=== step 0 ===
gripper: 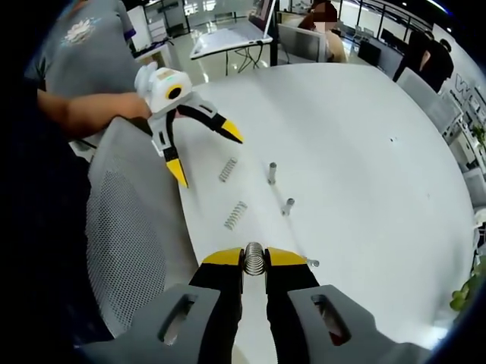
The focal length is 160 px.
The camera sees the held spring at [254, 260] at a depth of 108 mm.
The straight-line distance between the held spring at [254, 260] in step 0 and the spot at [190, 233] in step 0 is 199 mm.
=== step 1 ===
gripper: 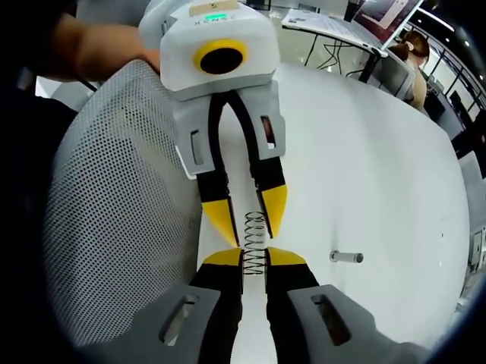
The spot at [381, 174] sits 224 mm from the camera.
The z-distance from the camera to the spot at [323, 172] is 223 mm.
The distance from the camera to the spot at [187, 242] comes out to 197 mm.
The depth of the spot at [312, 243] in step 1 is 184 mm.
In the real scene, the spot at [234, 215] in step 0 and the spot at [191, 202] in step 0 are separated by 89 mm, point to point.
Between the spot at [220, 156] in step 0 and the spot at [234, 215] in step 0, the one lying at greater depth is the spot at [220, 156] in step 0.
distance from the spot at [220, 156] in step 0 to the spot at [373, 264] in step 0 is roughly 397 mm
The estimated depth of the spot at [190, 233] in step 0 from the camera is 269 mm.
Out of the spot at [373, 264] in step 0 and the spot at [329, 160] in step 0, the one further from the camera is the spot at [329, 160] in step 0.
